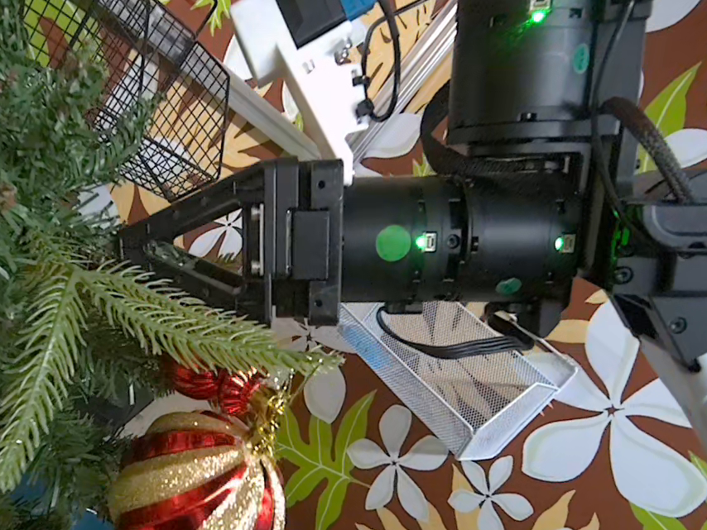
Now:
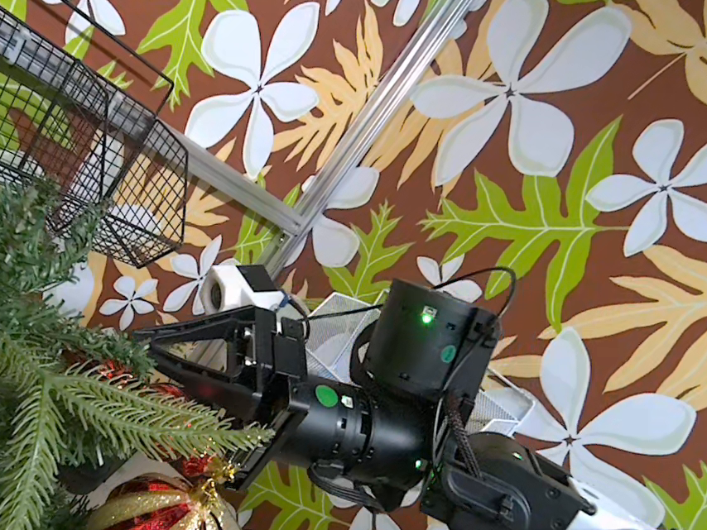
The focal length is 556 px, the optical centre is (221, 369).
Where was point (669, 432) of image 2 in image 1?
out of view
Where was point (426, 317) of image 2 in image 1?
moved
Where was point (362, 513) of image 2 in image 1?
[384, 473]
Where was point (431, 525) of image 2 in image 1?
[458, 487]
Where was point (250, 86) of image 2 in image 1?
hidden
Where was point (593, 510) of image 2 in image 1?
moved
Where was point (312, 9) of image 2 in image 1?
out of view
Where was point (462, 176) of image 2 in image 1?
hidden
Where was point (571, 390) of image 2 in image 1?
[618, 359]
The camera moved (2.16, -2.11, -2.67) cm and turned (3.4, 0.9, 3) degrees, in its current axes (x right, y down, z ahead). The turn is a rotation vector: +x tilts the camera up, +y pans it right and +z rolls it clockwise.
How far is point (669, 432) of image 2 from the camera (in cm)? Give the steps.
In image 1: out of view, so can't triangulate
Estimated depth: about 60.8 cm
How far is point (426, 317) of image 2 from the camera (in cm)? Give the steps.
In image 1: it moved, so can't triangulate
Estimated depth: about 31.9 cm
